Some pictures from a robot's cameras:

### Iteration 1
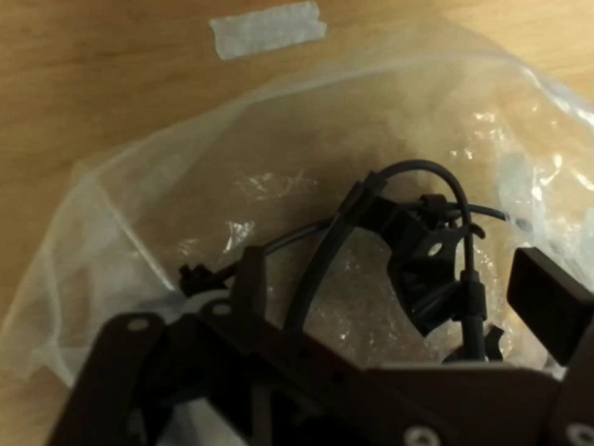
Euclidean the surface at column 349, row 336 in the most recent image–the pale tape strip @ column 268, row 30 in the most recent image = 5 inches

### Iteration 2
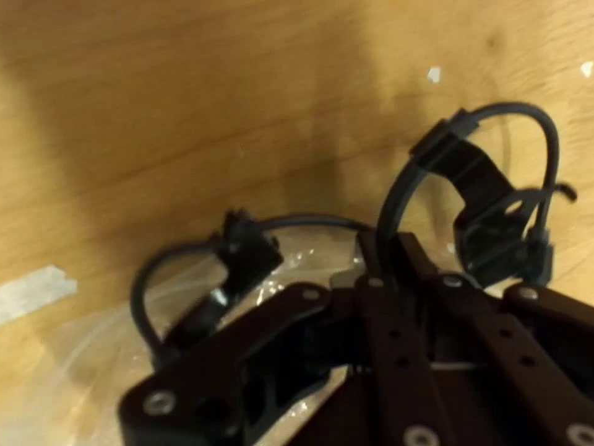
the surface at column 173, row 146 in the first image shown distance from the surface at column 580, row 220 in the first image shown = 9 inches
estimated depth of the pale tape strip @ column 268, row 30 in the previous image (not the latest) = 7 inches
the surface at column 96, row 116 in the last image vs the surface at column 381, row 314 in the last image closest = the surface at column 381, row 314 in the last image
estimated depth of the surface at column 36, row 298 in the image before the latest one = 6 inches
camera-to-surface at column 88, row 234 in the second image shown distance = 7 inches
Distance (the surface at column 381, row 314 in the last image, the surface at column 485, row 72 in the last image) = 5 inches
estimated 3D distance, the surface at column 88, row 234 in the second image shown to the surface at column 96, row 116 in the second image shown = 2 inches
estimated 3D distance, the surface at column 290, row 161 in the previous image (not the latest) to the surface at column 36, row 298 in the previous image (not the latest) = 4 inches
